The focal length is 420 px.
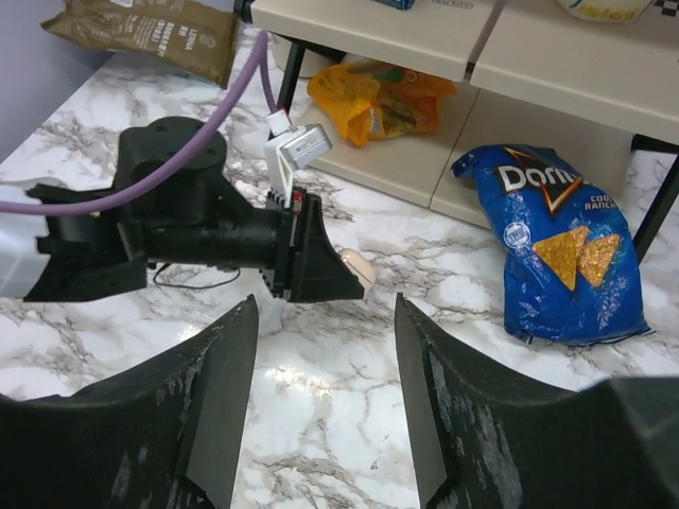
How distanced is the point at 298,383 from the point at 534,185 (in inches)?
13.69

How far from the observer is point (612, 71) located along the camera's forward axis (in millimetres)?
367

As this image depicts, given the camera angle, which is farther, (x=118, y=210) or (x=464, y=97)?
(x=464, y=97)

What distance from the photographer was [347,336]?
0.50 m

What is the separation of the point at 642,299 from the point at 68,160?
80.8 cm

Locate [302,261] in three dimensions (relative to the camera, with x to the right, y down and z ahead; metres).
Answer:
(-0.034, 0.004, 0.364)

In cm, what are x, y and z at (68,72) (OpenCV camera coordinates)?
(-48.0, -32.3, 72.1)

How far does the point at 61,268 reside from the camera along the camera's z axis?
11.08 inches

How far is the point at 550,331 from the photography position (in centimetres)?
44.9

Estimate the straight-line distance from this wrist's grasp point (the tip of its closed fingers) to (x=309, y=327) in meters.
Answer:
0.36

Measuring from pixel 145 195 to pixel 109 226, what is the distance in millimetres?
41

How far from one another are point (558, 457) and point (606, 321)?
493 mm

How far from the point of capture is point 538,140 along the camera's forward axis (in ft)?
1.96

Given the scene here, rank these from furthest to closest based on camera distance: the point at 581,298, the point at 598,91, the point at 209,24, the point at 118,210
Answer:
the point at 209,24
the point at 581,298
the point at 598,91
the point at 118,210

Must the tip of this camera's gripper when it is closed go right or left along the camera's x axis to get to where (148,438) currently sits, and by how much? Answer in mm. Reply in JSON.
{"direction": "left", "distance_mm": 25}

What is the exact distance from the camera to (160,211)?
0.982 feet

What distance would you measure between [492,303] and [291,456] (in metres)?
0.29

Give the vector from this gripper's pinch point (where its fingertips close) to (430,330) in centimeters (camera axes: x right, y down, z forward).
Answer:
(3.0, 0.0, -3.7)

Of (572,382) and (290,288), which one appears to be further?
(572,382)

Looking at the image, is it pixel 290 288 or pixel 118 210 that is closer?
pixel 118 210

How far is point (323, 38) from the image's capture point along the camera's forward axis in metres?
0.42

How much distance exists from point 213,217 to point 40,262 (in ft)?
0.38

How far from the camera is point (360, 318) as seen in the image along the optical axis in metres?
0.51

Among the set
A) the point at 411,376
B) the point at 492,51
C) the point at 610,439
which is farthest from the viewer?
the point at 492,51

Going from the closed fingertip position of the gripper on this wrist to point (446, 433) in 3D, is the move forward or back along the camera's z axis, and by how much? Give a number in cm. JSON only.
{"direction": "back", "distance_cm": 7.1}

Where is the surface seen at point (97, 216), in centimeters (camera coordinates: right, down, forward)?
(-17.5, -2.9, 29.5)

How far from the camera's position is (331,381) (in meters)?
0.47
